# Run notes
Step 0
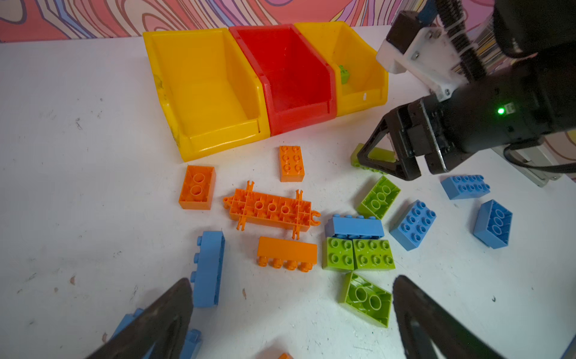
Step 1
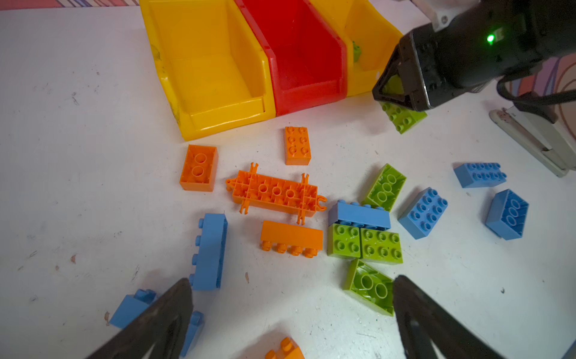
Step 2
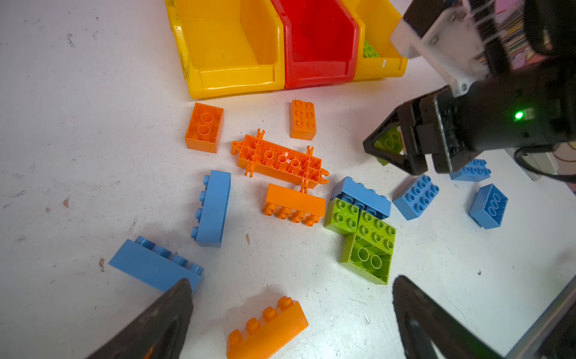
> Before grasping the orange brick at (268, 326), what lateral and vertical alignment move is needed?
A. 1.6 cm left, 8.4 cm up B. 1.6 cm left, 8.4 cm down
B. 1.6 cm left, 8.4 cm down
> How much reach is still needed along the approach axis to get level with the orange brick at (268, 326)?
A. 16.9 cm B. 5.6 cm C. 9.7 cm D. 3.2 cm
D. 3.2 cm
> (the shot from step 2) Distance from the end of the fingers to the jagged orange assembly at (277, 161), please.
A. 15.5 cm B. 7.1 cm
A. 15.5 cm
